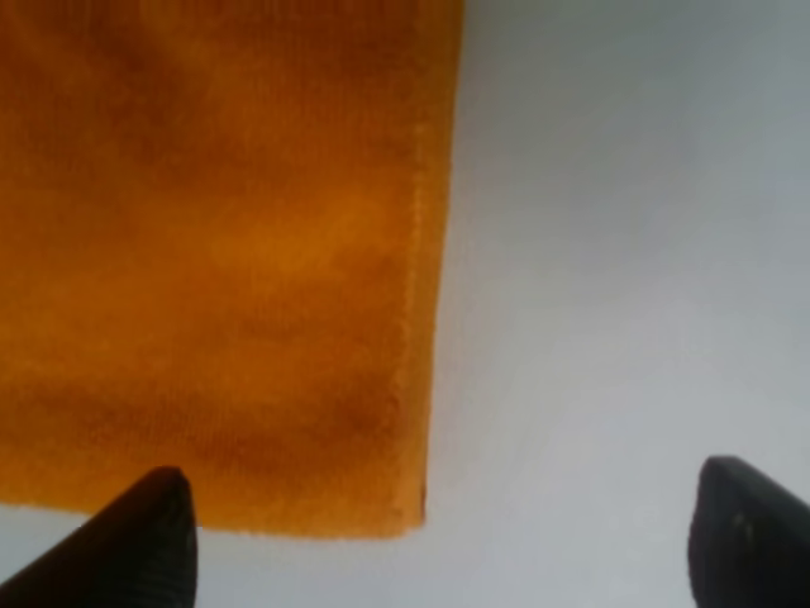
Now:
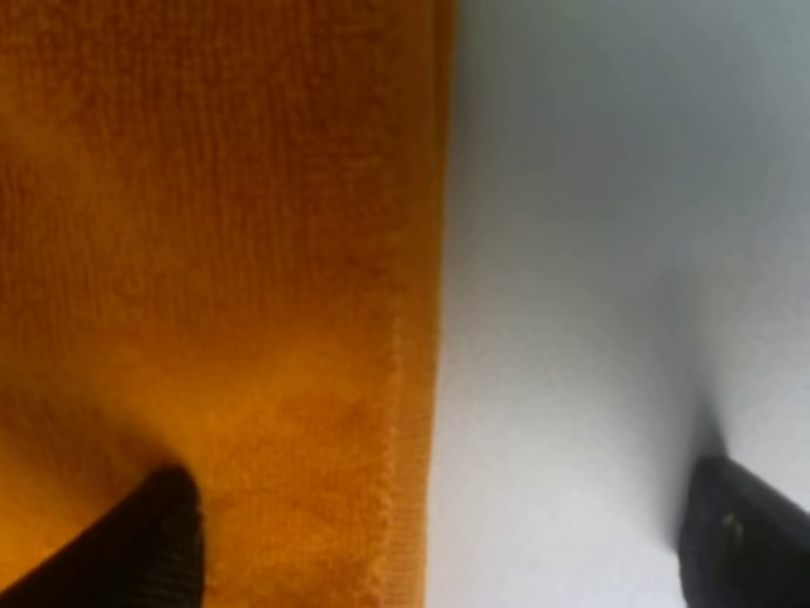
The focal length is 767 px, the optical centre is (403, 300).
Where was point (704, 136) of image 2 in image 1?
[636, 49]
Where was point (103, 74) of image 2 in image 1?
out of view
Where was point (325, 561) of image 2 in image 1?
[360, 366]
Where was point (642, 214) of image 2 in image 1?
[593, 105]
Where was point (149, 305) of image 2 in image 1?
[247, 163]
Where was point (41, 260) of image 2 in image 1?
[174, 126]
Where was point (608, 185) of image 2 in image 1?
[570, 83]
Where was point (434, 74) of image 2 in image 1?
[453, 0]
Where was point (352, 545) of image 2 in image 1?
[380, 353]
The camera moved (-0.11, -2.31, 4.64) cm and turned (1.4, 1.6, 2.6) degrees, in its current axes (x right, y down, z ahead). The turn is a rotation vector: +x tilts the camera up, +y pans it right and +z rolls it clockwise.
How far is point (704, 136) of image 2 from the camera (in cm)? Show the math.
Same point in image 1: (636, 49)
Lens distortion: small
Without the rotation = (636, 49) rotated by (-1.4, -1.6, -2.6) degrees = (600, 62)
Disparity in x = 600 - 704 = -104 px
Pixels from centre = 600 - 403 = 197 px
Depth = (focal length * move right - pixels from centre * move ahead) / disparity = (767 * (-0.11) - 197 * 4.64) / (-104) = (-84.37 - 914.08) / (-104) = -998.45 / (-104) = 9.6 cm
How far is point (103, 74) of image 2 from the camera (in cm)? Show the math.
Same point in image 1: out of view, so can't triangulate
Estimated depth: about 9.8 cm
